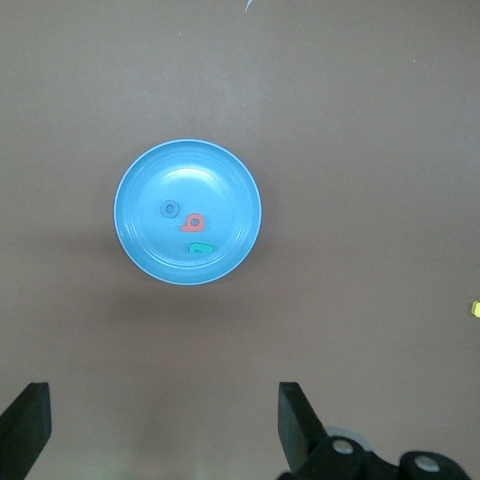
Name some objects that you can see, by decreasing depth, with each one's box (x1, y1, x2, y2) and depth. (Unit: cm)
red plastic piece: [181, 213, 205, 232]; 54.2 cm
blue plate: [114, 139, 262, 285]; 53.9 cm

